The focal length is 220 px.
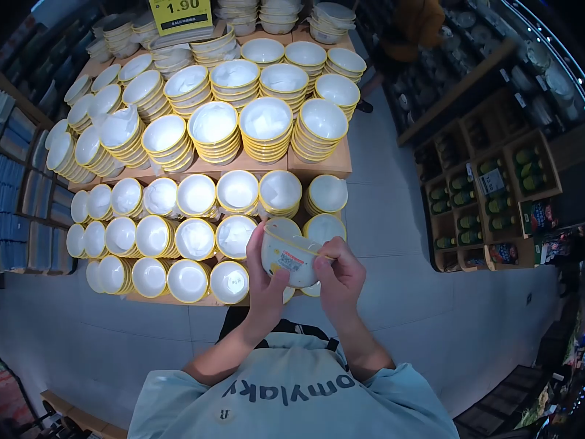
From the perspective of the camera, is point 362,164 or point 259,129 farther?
point 362,164

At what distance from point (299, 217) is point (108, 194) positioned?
25.00 inches

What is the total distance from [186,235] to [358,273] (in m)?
0.508

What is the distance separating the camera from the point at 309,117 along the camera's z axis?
0.535m

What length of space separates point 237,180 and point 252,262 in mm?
420

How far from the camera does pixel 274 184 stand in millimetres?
642

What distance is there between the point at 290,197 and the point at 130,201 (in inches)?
20.67

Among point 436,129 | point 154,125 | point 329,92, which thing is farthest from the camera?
point 436,129

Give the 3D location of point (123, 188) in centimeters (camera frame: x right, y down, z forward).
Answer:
(-54.3, -11.1, 56.5)

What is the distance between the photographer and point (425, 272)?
1824 millimetres

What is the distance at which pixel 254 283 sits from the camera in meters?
0.311

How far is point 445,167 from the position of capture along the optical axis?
156.3 cm

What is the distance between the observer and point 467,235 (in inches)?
52.90

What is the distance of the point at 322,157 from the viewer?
55.7cm

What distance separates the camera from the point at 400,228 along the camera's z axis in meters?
1.890

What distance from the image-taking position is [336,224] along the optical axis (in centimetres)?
64.1

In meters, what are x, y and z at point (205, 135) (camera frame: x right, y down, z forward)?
(-0.213, -0.212, 0.496)

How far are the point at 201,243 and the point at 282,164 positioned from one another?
0.335 meters

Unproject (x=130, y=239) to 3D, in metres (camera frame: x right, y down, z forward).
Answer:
(-0.513, 0.056, 0.569)

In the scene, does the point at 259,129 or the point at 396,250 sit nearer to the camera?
the point at 259,129

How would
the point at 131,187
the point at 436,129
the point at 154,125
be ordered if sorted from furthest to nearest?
1. the point at 436,129
2. the point at 131,187
3. the point at 154,125

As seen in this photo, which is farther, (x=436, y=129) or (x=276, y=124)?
(x=436, y=129)

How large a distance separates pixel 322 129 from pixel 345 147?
14.9cm
